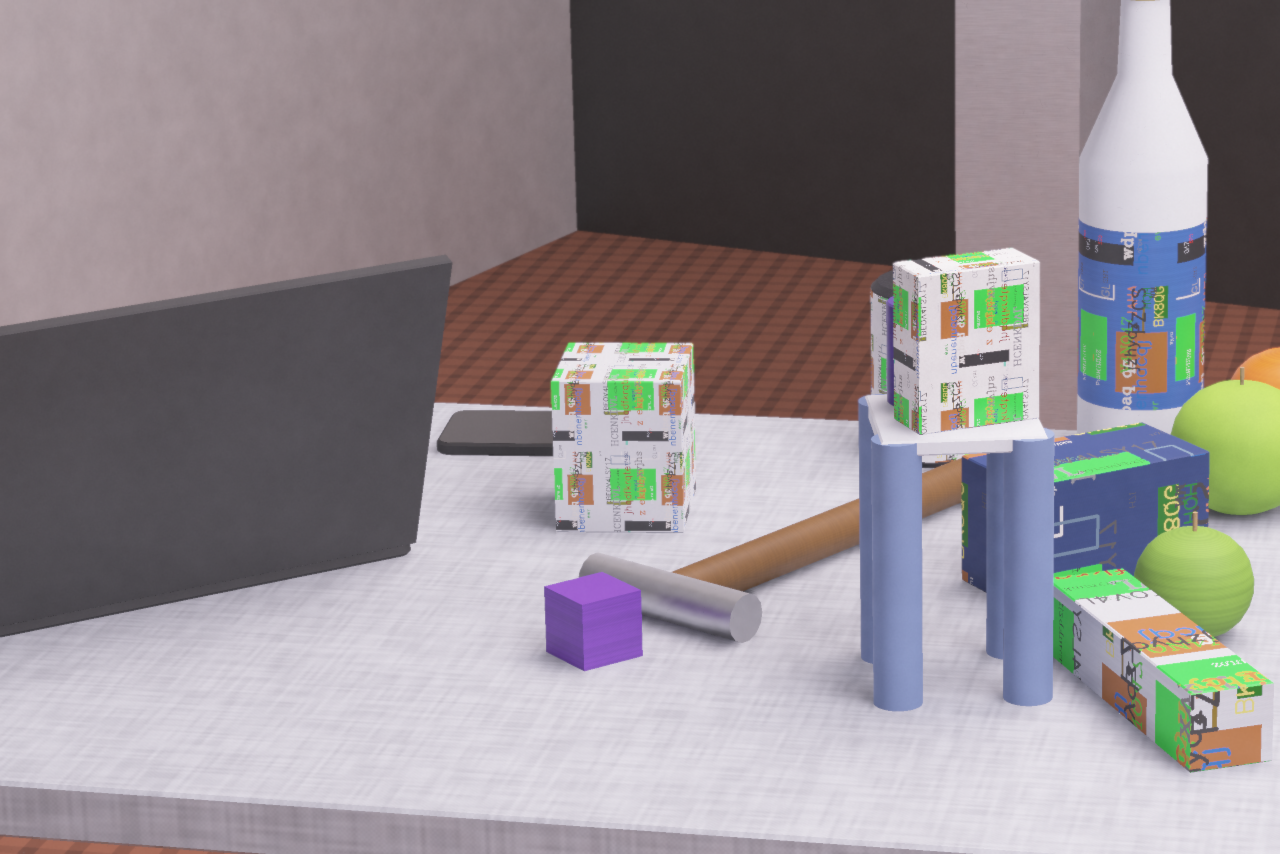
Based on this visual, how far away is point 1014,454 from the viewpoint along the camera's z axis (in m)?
1.85

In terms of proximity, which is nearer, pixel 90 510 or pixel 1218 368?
pixel 90 510

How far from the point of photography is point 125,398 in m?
1.98

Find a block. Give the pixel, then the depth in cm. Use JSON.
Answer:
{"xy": [593, 621], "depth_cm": 195.0}

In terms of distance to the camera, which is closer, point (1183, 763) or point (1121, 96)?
point (1183, 763)

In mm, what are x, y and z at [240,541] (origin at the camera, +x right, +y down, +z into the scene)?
(-222, 64, 2072)

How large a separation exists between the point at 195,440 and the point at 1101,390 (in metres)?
0.57

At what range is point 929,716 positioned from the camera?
6.168ft

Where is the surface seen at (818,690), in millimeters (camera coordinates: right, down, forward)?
(92, 136, 1919)

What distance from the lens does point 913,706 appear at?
1.89m

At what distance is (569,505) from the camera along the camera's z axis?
2168 mm

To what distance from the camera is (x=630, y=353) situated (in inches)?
86.48

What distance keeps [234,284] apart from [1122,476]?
3502mm

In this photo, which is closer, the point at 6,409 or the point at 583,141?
the point at 6,409

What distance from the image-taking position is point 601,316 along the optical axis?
573.0cm

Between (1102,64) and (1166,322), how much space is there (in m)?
1.41

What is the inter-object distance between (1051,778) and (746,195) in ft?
14.14

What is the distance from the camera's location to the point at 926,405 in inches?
73.06
